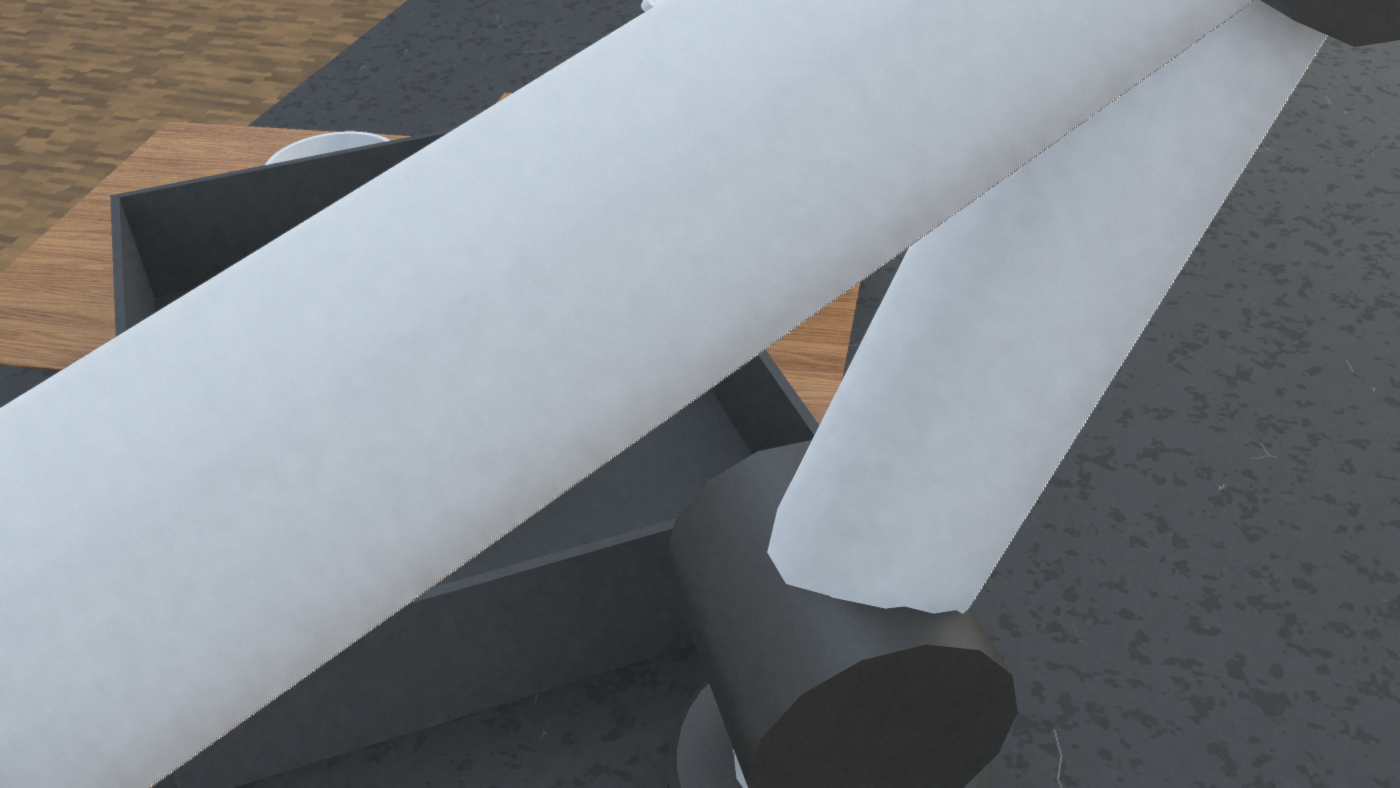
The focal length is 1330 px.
range to point column 1331, row 2:
30.2 centimeters.
depth at point column 248, row 682:
23.0 centimeters.
point column 198, row 315 depth value:
23.1 centimeters.
distant one of point column 723, row 767, point column 528, row 130:
Point column 723, row 767.
lens-to-point column 440, row 46 distance:
113.8 centimeters.
